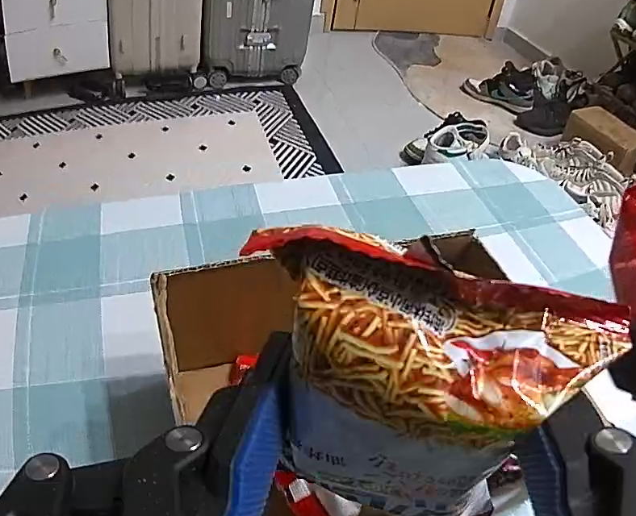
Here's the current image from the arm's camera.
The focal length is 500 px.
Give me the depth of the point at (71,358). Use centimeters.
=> It's roughly 39.8 centimeters from the lens.
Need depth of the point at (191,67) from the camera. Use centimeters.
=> Approximately 190.2 centimeters.
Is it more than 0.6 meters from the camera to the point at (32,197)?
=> Yes.
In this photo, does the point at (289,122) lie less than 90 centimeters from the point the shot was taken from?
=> No.
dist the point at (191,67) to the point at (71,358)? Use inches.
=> 69.4 inches or so.
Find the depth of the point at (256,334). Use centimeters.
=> It's roughly 38.9 centimeters from the lens.
